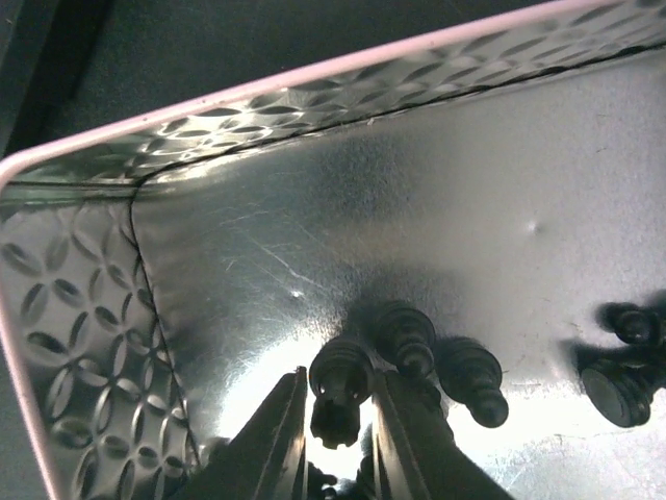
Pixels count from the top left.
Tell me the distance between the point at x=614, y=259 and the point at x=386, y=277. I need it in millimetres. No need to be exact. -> I get 57 mm.
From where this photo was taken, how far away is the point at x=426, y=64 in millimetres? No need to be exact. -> 65 mm.
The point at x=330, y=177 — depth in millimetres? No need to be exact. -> Somewhere near 105 mm.
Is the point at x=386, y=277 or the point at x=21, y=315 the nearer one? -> The point at x=21, y=315, I think.
